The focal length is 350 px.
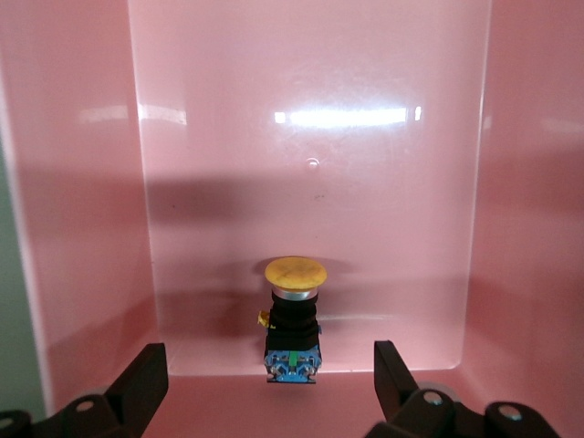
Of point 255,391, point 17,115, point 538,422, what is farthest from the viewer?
point 255,391

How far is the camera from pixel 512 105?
0.193 m

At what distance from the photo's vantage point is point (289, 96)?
8.51 inches

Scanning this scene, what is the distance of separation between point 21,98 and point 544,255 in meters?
0.246

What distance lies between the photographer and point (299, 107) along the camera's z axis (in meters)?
0.218

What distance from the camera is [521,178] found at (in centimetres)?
18.8

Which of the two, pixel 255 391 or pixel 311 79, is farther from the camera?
pixel 255 391

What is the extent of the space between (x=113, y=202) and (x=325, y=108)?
0.137 meters

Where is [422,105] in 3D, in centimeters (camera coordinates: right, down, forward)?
(8.0, -7.1, 21.8)

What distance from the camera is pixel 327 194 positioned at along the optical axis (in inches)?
8.99

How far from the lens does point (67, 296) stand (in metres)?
0.165

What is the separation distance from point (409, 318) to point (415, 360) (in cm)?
3.4

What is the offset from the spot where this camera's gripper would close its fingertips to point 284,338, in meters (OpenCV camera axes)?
(0.005, 0.013, 0.055)

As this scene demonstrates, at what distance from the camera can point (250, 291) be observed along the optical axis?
0.793 ft

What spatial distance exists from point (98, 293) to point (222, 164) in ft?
0.334

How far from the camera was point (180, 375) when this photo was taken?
0.832 feet

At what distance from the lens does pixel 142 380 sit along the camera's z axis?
127mm

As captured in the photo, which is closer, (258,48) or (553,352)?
(553,352)

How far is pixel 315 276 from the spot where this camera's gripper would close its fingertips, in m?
0.059

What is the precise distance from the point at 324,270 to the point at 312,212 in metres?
0.039

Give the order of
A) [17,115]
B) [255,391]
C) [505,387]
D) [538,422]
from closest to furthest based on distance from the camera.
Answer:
[538,422], [17,115], [505,387], [255,391]

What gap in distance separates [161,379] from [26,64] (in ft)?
0.457

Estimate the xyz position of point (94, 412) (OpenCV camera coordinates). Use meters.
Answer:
(-0.058, 0.056, 0.101)

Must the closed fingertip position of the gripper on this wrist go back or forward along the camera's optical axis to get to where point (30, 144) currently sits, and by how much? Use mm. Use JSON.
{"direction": "back", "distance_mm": 20}

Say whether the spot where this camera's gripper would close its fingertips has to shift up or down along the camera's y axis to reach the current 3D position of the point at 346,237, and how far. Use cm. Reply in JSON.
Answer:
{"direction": "up", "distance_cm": 4.8}

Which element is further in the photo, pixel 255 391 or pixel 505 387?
pixel 255 391

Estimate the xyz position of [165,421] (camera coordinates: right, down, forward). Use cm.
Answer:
(-8.0, 12.4, 21.7)
